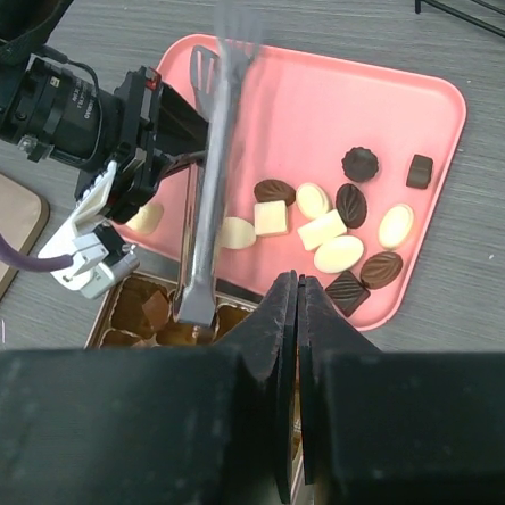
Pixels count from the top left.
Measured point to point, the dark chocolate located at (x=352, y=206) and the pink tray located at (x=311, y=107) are 11.1 cm apart.
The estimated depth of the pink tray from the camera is 40.5 cm.
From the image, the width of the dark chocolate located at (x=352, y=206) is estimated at 2.4 cm.
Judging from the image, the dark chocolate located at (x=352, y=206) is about 3.5 cm long.
